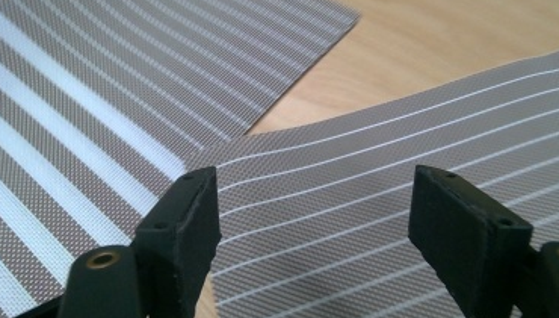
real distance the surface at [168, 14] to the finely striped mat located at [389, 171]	178 mm
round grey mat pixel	can't see any round grey mat
